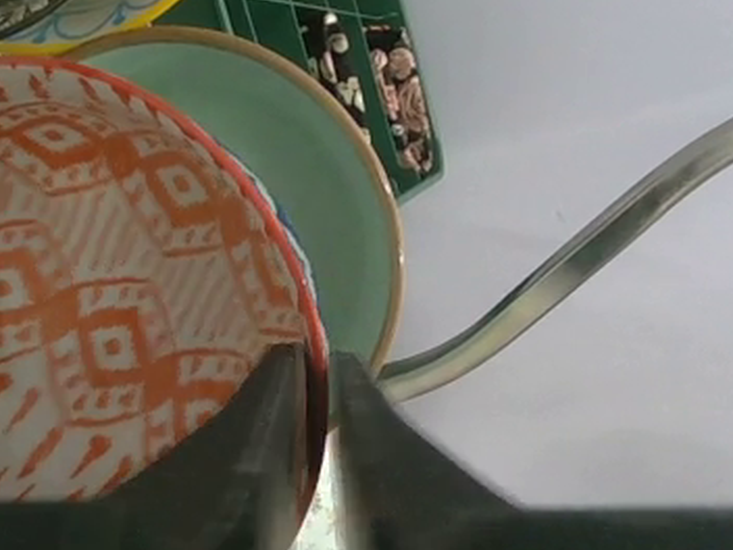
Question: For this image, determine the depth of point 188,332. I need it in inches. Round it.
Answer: 7 in

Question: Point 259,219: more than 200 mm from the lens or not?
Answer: No

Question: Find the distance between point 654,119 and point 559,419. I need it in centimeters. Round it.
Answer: 24 cm

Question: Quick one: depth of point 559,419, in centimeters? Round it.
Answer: 65 cm

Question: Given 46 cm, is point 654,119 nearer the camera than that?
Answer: No

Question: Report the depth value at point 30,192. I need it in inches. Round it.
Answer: 7 in

